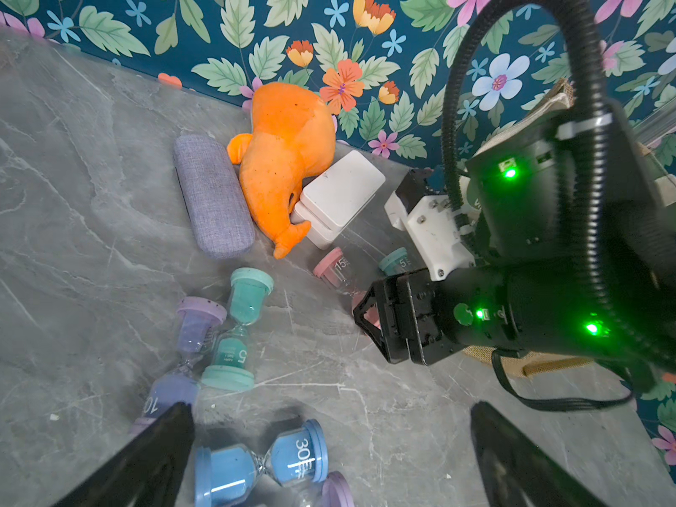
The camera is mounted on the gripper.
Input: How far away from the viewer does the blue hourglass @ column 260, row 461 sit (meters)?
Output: ~0.227 meters.
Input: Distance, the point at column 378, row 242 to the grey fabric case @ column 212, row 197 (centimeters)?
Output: ~23.7 centimeters.
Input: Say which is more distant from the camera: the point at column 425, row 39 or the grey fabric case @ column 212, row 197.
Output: The point at column 425, row 39.
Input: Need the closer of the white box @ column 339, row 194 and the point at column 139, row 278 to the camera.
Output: The point at column 139, row 278.
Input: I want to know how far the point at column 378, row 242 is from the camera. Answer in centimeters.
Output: ~43.2 centimeters.
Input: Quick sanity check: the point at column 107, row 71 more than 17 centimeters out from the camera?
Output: Yes.
